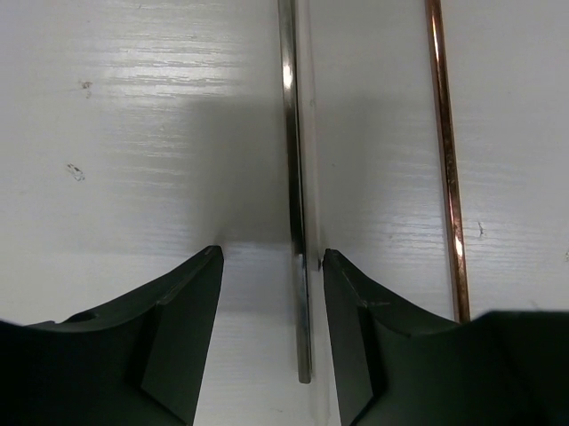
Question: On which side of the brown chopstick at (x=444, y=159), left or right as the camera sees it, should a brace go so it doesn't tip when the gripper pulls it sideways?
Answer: Left.

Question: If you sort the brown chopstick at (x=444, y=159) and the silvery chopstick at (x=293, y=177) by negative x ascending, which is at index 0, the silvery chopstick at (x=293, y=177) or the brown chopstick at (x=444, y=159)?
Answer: The brown chopstick.

